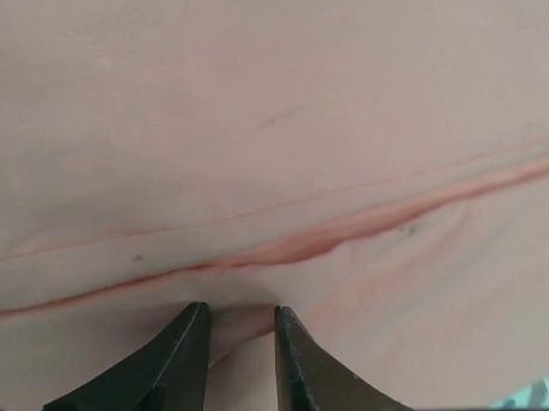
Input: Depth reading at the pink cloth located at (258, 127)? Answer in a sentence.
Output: The depth is 5.8 inches.
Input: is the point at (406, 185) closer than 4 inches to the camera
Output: Nope
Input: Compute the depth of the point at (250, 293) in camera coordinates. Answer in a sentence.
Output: It's roughly 5.9 inches from the lens.
